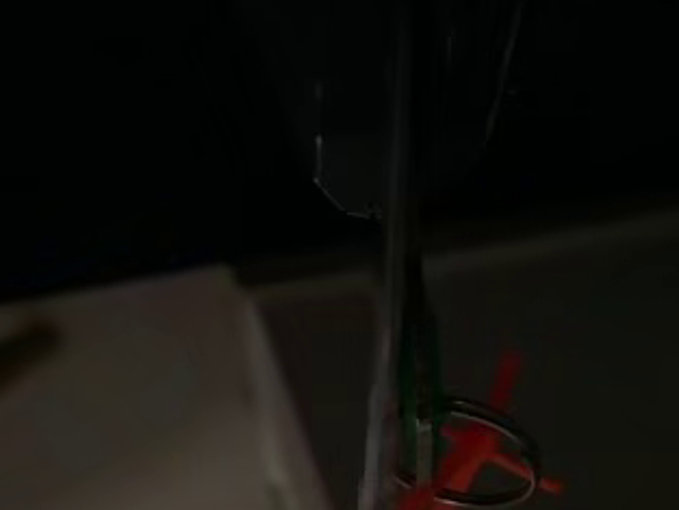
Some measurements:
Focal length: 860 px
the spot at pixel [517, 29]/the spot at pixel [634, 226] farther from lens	the spot at pixel [634, 226]
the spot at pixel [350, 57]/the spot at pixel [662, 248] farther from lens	the spot at pixel [662, 248]
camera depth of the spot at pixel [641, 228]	783 mm
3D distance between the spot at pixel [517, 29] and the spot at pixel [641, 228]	757 mm
